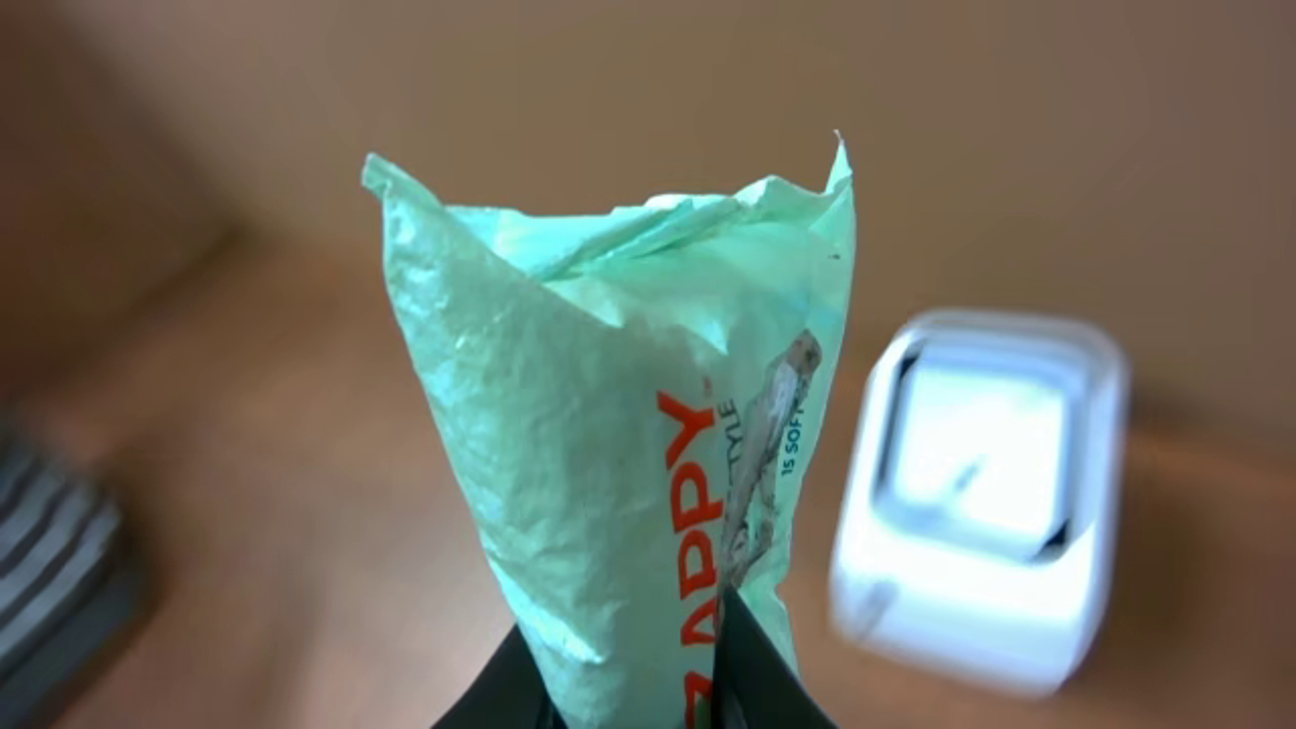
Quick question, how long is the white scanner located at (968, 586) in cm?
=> 17.3
